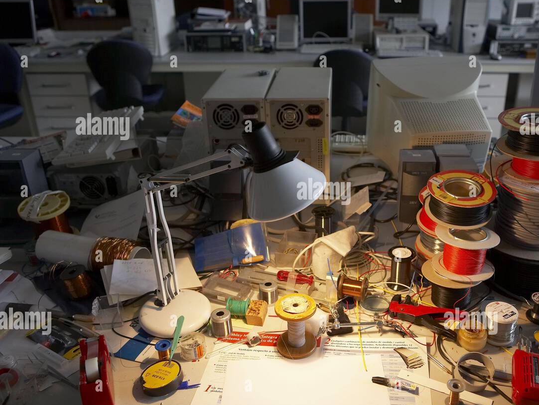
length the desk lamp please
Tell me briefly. around 40 cm
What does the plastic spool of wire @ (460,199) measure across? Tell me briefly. Probably around 14 cm.
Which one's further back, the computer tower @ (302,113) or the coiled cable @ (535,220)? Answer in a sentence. The computer tower, it's more distant.
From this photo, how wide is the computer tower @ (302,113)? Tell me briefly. Around 16 cm, I'd say.
